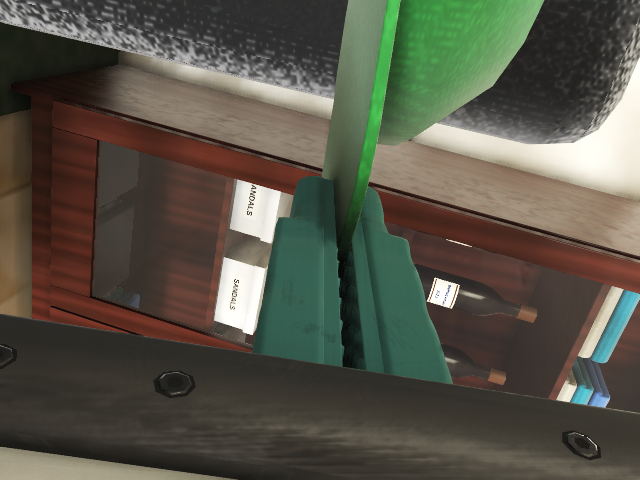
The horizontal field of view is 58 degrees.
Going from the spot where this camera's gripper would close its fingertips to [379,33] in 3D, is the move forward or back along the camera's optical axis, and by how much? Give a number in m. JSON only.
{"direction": "back", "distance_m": 0.059}

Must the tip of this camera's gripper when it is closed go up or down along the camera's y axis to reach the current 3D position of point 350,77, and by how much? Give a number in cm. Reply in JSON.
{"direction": "up", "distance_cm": 4.5}

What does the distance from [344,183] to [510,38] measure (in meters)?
0.069

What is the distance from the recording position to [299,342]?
0.097 meters

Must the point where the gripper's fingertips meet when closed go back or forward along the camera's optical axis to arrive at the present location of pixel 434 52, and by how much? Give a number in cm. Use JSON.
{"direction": "back", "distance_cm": 3.2}

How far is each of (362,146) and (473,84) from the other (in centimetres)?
7.5

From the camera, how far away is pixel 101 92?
1352mm

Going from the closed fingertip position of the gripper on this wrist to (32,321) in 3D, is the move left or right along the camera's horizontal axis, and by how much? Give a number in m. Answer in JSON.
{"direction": "left", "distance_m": 0.040}

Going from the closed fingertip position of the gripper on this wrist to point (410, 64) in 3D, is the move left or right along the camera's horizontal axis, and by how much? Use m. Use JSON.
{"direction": "right", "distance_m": 0.021}

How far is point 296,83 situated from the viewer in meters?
0.499

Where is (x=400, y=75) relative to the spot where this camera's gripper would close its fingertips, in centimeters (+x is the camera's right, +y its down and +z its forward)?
(1.8, -3.7, -2.6)

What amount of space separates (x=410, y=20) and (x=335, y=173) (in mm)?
53

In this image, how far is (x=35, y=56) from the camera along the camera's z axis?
131.9 cm

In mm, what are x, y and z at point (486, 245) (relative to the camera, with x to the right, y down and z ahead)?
(329, 11, 1134)

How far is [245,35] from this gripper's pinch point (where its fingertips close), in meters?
0.328

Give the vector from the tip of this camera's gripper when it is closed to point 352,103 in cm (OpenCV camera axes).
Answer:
(0.5, -3.1, -2.2)

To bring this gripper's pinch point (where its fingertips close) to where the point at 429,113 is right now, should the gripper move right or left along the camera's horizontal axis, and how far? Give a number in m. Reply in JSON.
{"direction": "right", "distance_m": 0.030}

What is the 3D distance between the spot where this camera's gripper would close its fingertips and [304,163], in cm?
101.3

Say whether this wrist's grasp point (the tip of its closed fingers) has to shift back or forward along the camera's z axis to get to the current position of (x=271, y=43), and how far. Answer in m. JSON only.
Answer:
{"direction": "forward", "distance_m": 0.282}

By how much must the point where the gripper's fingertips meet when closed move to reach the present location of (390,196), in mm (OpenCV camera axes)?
(136, -78, 956)
